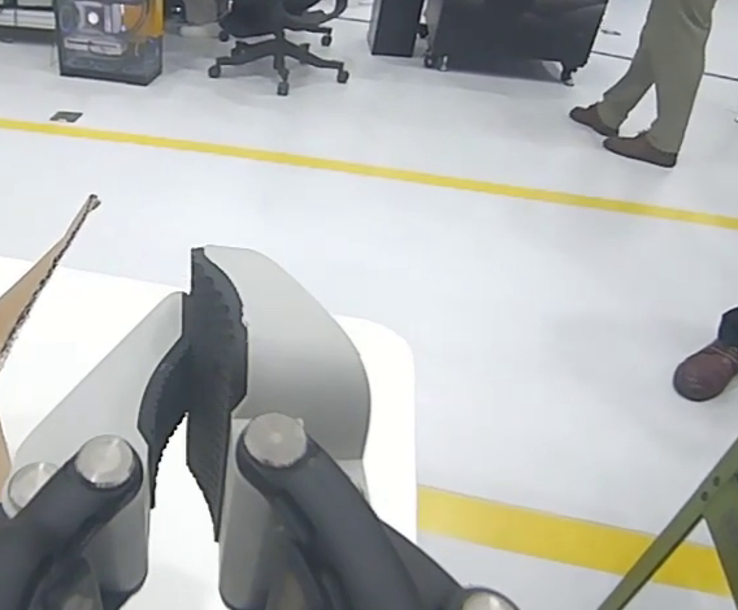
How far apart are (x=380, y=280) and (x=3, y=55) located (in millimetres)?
2378

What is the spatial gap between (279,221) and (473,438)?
90.3cm

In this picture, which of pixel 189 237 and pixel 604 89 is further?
pixel 604 89

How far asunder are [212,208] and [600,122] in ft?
5.79

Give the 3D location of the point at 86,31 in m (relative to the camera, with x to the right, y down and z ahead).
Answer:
(-1.223, -1.208, 2.512)

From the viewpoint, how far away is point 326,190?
6.979 feet

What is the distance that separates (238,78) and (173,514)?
2.78 meters

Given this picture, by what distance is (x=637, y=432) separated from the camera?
4.868 feet

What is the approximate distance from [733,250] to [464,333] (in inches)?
43.70

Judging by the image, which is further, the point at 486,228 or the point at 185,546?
the point at 486,228

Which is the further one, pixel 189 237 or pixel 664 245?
pixel 664 245

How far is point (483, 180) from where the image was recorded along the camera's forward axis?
2359 millimetres

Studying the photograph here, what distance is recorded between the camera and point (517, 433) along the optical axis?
1.41 metres

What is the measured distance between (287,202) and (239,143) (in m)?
0.45

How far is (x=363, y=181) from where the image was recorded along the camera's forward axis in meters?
2.21

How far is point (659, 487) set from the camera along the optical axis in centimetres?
136.9

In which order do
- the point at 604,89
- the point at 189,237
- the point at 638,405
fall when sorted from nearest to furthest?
the point at 638,405, the point at 189,237, the point at 604,89

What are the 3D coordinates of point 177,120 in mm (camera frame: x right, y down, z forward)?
(-763, -741, 2398)

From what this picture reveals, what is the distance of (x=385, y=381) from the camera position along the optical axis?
55.5 centimetres

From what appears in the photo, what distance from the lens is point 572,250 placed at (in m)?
2.07

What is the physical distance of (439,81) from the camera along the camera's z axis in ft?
10.47

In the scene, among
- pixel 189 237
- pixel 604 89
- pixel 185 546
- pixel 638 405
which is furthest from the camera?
pixel 604 89

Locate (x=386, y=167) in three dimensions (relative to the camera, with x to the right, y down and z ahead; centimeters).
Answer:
(5.0, -49.5, 233.5)
